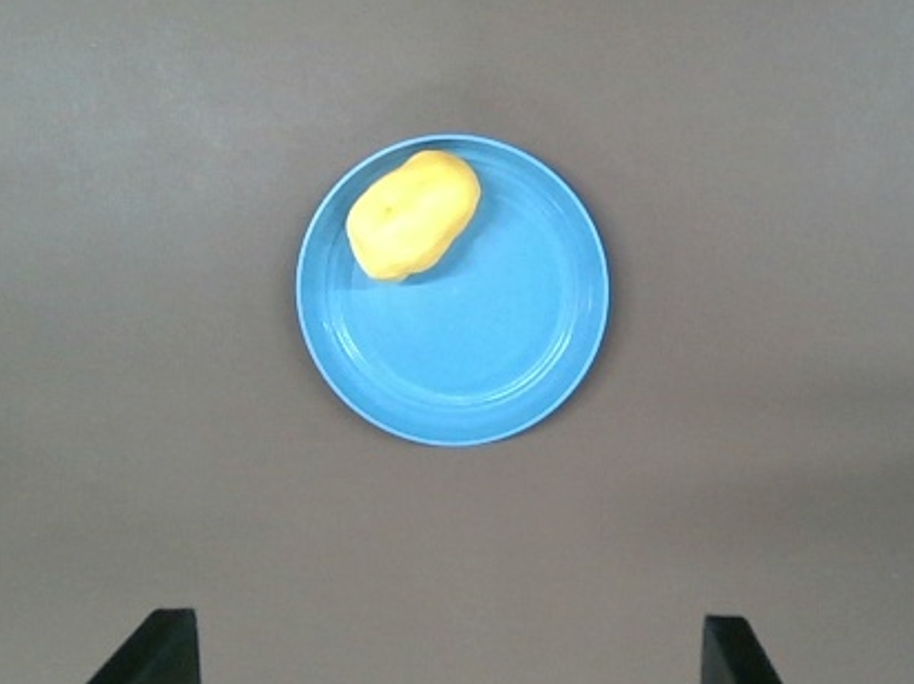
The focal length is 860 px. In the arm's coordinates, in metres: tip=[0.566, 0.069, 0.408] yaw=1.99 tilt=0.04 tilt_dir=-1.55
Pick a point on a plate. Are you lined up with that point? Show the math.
Plate: pixel (490, 339)
Spot straight below the gripper: (515, 349)
Error right in the image: about -0.016 m
Error up in the image: about 0.007 m
Image right, in the arm's axes = (cos(yaw), sin(yaw)) = (cos(1.99), sin(1.99)) = (-0.407, 0.913)
Image up, in the arm's axes = (-sin(yaw), cos(yaw)) = (-0.913, -0.407)
Move = error right * image right + error up * image up = -0.016 * (-0.407, 0.913) + 0.007 * (-0.913, -0.407) = (0.000, -0.017) m
Goal = tip + move = (0.566, 0.069) + (0.000, -0.017) = (0.566, 0.052) m
Length of the move = sqrt(0.000^2 + (-0.017)^2) = 0.017 m
Lined up (within 0.02 m)? 0.017 < 0.02, so yes
